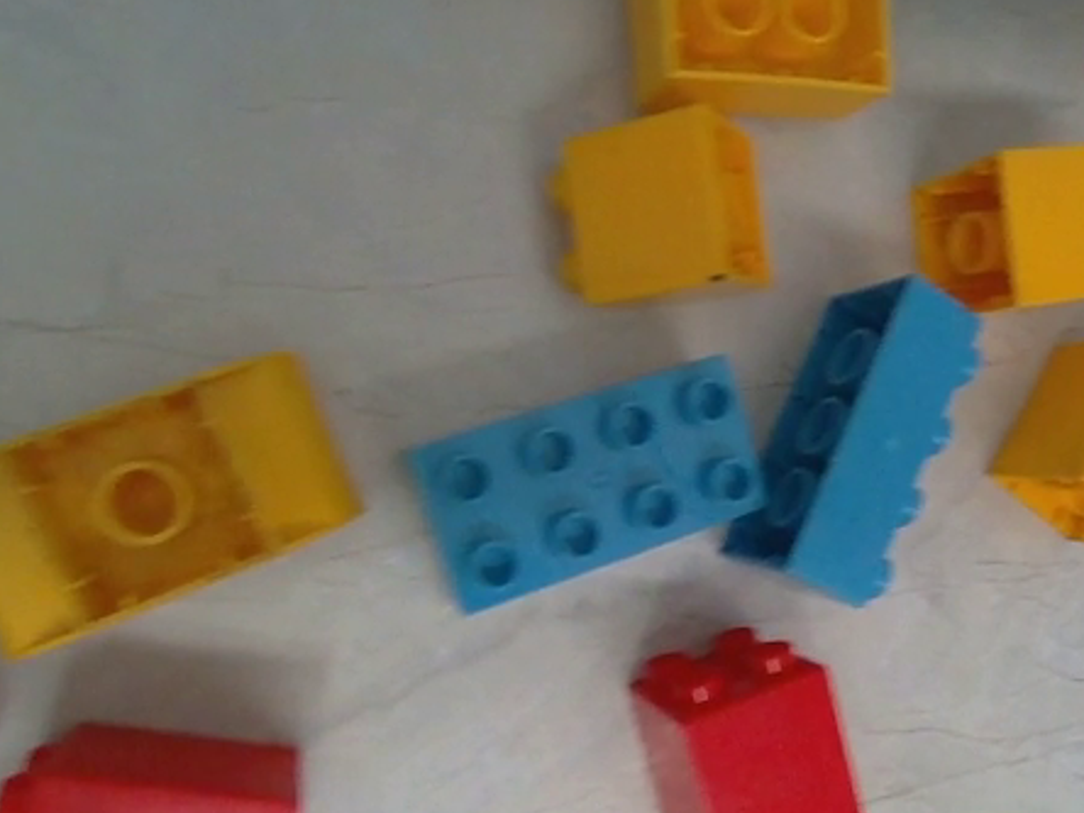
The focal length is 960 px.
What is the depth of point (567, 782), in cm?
20.0
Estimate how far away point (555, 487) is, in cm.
17.5
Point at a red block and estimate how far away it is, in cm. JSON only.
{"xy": [740, 726], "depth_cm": 17.8}
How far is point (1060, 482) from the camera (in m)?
0.211
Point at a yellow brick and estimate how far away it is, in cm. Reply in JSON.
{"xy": [1029, 228], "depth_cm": 19.4}
